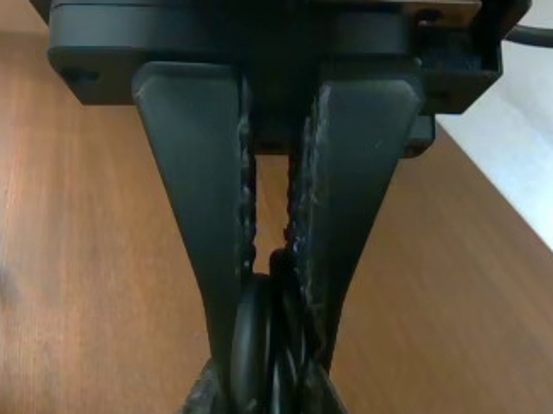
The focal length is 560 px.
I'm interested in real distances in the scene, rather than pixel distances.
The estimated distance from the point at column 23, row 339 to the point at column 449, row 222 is 21.9in.
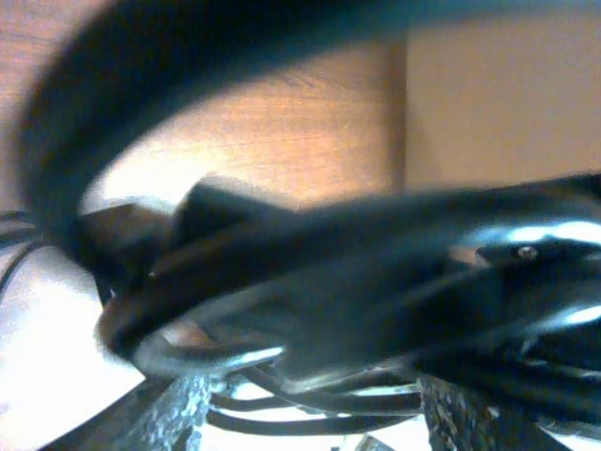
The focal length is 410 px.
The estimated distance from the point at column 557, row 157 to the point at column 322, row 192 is 19.2in.
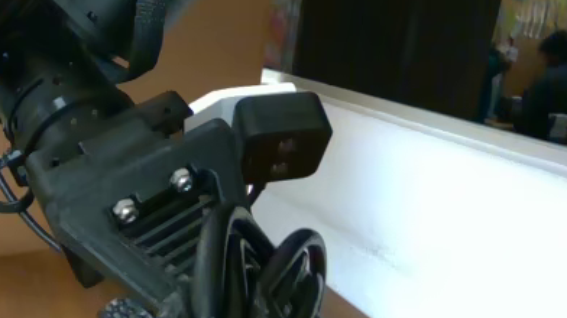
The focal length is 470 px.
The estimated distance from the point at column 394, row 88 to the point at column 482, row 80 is 16.4in.
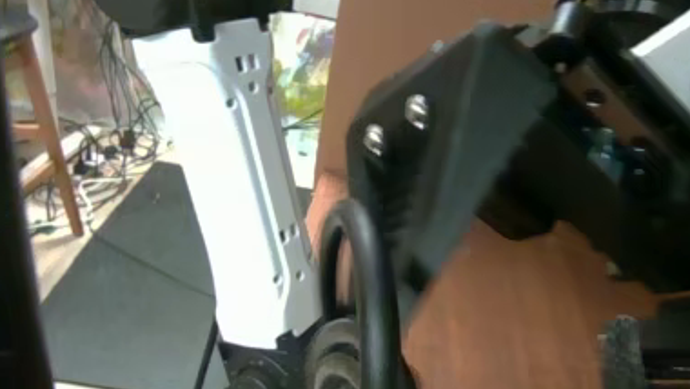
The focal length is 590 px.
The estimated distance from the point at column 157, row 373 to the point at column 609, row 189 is 64.1in.
